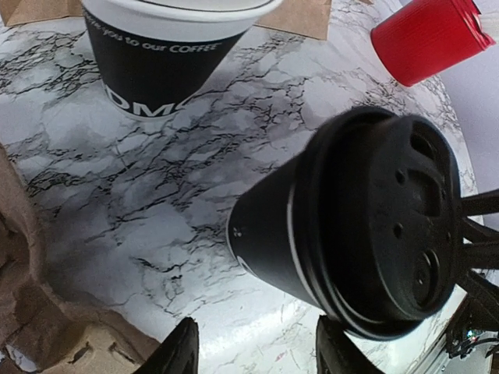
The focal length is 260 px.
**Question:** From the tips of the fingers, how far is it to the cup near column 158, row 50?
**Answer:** 111 millimetres.

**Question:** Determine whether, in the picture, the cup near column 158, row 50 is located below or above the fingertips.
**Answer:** Above.

